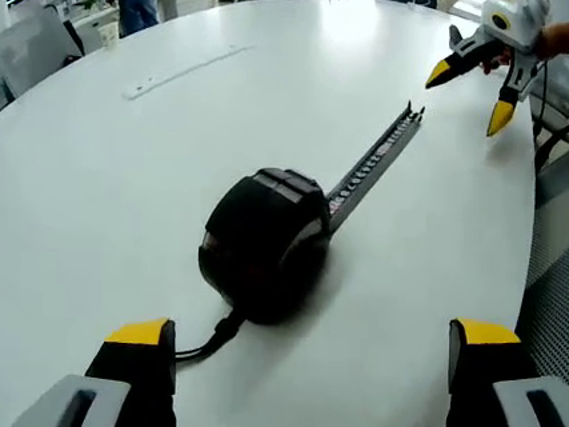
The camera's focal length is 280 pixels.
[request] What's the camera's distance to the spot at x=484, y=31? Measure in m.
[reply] The camera is 0.242 m from the spot at x=484, y=31.
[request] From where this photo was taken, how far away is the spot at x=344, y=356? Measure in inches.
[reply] The spot at x=344, y=356 sits about 6.7 in away.
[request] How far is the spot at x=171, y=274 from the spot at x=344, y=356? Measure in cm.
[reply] Looks like 14.2 cm.
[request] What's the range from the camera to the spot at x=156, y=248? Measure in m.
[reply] The spot at x=156, y=248 sits about 0.223 m away.
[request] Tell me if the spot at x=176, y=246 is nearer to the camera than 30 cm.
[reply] Yes
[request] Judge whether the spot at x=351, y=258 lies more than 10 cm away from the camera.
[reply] Yes
